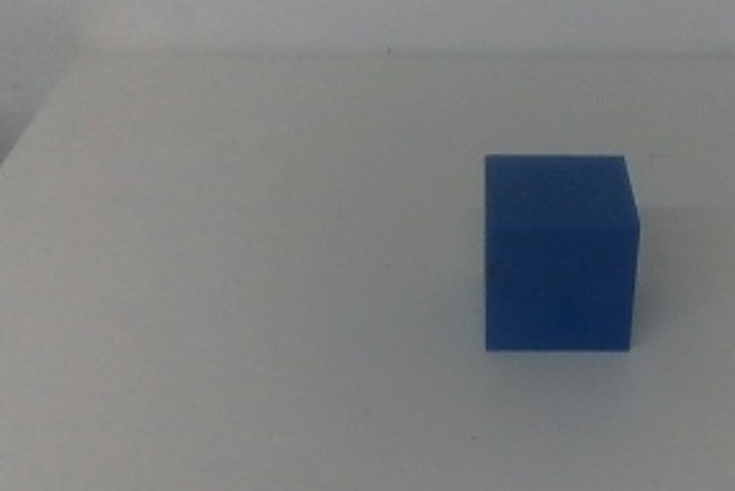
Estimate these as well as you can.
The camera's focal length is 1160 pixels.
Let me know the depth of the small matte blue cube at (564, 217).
approximately 37.1 centimetres

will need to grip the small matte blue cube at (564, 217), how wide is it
approximately 4.8 centimetres

